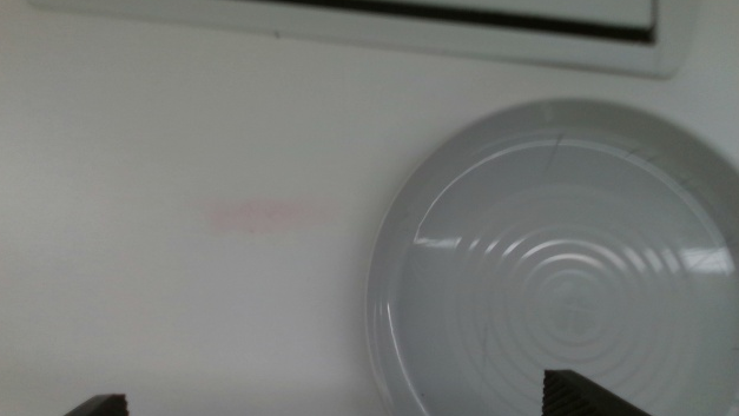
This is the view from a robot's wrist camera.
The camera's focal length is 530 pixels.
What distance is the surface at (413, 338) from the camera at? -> roughly 22.9 cm
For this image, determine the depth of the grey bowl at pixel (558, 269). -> roughly 22.8 cm
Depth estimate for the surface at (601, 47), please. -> roughly 25.0 cm
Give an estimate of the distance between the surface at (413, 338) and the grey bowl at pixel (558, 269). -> roughly 6.9 cm
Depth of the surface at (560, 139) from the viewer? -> roughly 23.9 cm
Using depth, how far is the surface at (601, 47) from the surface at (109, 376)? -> roughly 26.9 cm
